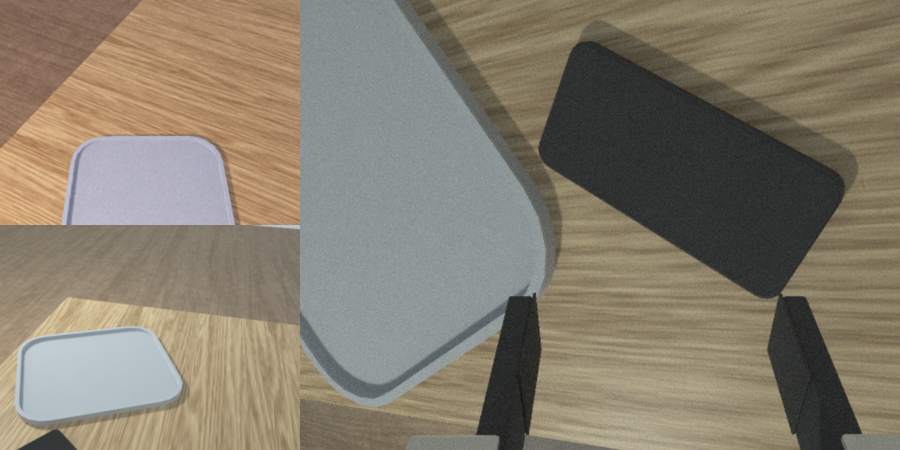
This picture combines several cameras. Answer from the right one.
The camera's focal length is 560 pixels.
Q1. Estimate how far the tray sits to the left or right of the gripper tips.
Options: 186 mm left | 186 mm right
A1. 186 mm left

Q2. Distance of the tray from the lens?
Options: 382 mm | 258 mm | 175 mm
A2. 382 mm

